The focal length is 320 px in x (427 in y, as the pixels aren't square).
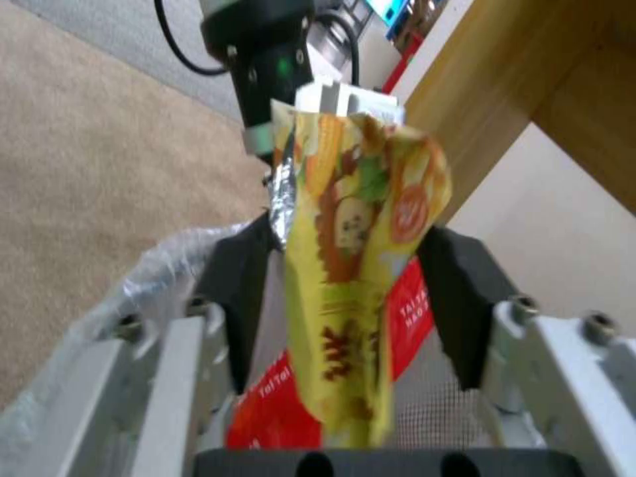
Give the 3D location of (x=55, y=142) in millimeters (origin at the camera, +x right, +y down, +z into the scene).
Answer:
(-475, -130, 579)

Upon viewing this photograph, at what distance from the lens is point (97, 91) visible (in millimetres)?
731

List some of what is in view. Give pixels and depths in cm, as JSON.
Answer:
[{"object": "yellow wrapper", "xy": [350, 265], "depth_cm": 10.8}]

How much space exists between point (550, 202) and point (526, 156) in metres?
0.13

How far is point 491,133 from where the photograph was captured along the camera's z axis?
2.332 ft

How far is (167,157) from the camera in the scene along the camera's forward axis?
0.76 m

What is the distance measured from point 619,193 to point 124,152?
1.02m

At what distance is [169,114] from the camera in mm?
869

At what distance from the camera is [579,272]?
90.1 cm

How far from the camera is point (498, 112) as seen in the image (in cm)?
67.4

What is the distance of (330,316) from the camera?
112mm

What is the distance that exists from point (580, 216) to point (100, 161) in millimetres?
1209

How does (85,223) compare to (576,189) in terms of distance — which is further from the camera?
(576,189)

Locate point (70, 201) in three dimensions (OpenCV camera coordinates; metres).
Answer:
(-0.411, -0.045, 0.531)

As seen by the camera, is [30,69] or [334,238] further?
[30,69]

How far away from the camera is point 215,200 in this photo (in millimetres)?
789

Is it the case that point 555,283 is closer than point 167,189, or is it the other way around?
point 167,189

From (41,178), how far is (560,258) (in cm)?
123.3
